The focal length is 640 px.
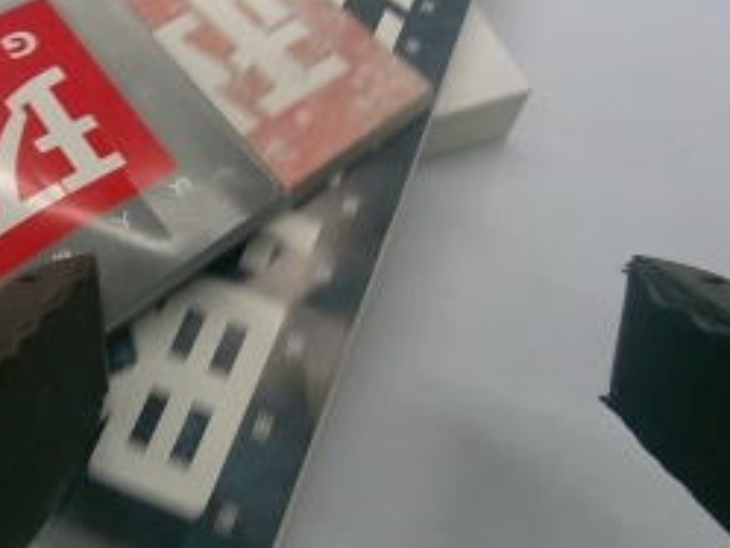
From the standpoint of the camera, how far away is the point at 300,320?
0.11 meters

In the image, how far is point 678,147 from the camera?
0.16 meters

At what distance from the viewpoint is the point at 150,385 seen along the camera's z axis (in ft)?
0.34

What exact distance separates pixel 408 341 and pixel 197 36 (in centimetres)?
7.5

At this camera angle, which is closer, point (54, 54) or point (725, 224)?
point (54, 54)

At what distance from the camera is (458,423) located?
0.13m

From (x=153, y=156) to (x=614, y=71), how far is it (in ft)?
0.41

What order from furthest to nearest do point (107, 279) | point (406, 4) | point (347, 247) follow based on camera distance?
point (406, 4)
point (347, 247)
point (107, 279)

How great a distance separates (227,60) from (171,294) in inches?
1.84

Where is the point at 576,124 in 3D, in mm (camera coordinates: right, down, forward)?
(52, -38, 163)

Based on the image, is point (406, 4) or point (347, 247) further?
point (406, 4)

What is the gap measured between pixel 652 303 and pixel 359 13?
89 mm

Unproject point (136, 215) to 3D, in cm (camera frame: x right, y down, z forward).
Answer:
(-3.9, -1.0, 10.5)

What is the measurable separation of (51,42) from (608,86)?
0.14 meters

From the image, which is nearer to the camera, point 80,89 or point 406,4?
point 80,89

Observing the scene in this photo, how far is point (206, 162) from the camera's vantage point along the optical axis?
110 mm

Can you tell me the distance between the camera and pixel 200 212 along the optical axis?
10.7cm

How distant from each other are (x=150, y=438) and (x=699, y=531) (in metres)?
0.10

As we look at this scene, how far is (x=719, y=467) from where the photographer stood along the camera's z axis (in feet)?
0.25

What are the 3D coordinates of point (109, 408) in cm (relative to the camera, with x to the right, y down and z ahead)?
(-4.2, 2.2, 10.3)

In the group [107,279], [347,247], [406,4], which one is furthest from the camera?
[406,4]

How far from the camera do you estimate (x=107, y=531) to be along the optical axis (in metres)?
0.10

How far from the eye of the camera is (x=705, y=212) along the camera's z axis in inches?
6.15
